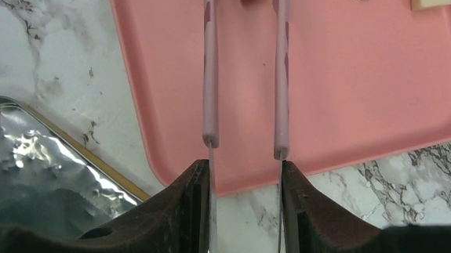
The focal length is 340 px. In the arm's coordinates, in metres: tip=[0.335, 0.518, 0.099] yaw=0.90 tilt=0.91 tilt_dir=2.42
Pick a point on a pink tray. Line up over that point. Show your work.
Pink tray: pixel (387, 87)
Where the gripper would land: (243, 157)
Offset right in the image: about 0.096 m
Offset up in the image: about 0.046 m
Image right, in the arm's axes = (cos(yaw), sin(yaw)) = (cos(0.90), sin(0.90)) = (0.622, 0.783)
Image up, in the arm's axes = (-sin(yaw), cos(yaw)) = (-0.783, 0.622)
Move = offset right * image right + offset up * image up = 0.096 * (0.622, 0.783) + 0.046 * (-0.783, 0.622) = (0.024, 0.104) m
Target = tip + move = (0.335, 0.518) + (0.024, 0.104) = (0.359, 0.622) m
Distance to move = sqrt(0.024^2 + 0.104^2) = 0.107 m
Already lined up (within 0.02 m)? 0.107 >= 0.02, so no
